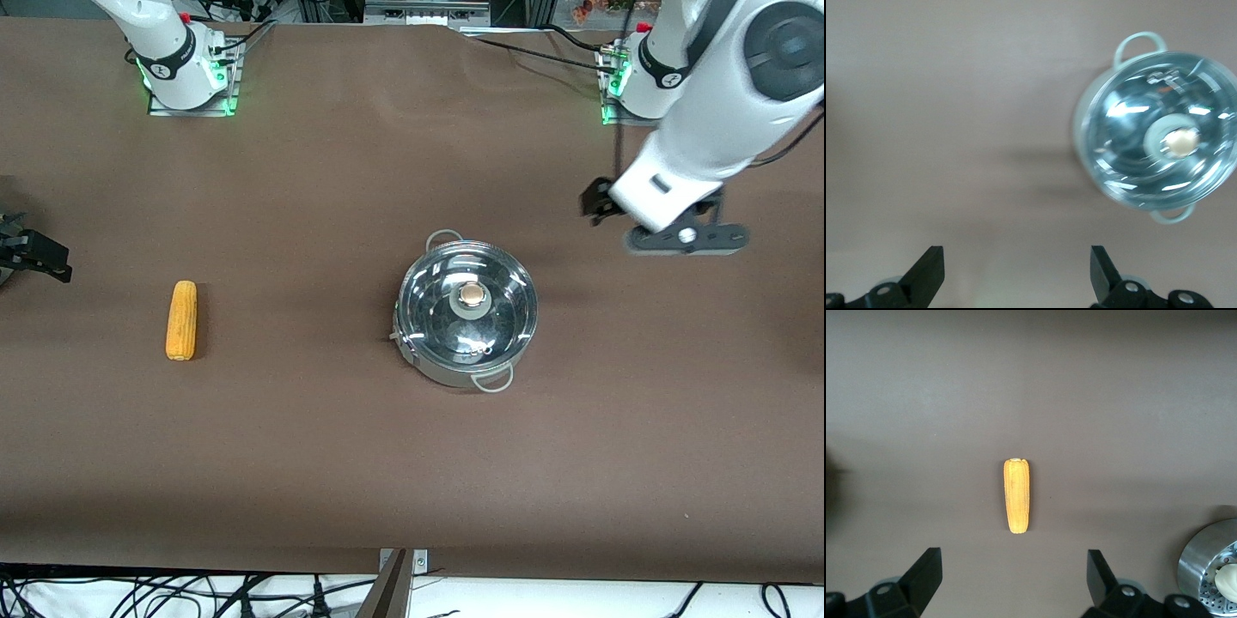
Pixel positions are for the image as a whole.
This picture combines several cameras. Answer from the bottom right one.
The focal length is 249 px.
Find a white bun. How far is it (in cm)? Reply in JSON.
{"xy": [1227, 579], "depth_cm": 51.2}
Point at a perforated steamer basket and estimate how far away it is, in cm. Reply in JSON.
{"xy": [1205, 557], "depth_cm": 47.8}
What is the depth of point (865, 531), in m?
0.565
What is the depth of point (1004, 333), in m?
0.494
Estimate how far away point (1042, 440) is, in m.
0.520
